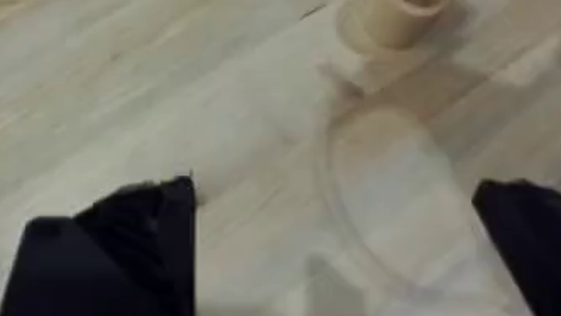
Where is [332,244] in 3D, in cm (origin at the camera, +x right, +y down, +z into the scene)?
(3.9, 6.7, 49.0)

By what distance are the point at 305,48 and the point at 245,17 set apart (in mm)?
58

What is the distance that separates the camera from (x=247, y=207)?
1.593 ft

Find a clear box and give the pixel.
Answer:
(404, 207)

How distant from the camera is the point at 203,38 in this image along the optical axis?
0.523 meters

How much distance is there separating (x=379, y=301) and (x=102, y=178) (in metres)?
0.233

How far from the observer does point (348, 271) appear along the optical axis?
48.6 centimetres

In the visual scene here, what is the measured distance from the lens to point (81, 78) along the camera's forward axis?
49.1 cm

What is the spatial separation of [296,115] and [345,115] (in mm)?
42

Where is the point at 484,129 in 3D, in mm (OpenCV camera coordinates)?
(169, -24, 547)

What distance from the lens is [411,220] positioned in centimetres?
50.9

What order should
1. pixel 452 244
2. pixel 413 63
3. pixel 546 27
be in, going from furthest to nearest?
pixel 546 27, pixel 413 63, pixel 452 244

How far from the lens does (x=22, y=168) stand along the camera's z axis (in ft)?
1.507

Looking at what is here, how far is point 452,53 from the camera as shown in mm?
565

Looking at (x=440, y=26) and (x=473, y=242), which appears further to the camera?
(x=440, y=26)

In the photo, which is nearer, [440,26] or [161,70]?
[161,70]

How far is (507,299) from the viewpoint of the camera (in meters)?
0.503

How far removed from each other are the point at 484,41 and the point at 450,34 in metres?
0.030
